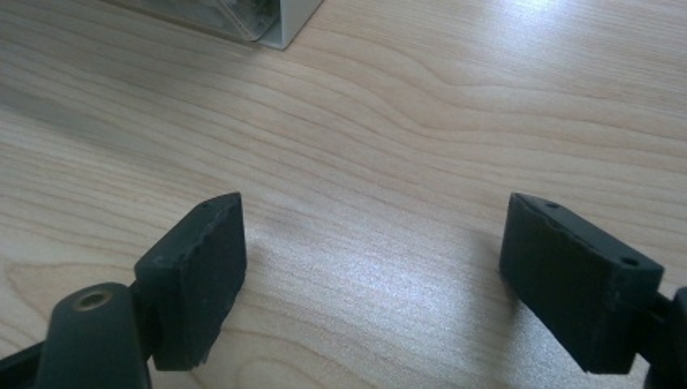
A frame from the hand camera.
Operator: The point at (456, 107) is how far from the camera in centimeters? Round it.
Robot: 13 cm
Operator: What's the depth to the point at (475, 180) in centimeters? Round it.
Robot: 12 cm
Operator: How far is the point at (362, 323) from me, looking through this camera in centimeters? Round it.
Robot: 10 cm
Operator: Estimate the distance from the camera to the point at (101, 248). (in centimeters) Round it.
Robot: 11 cm
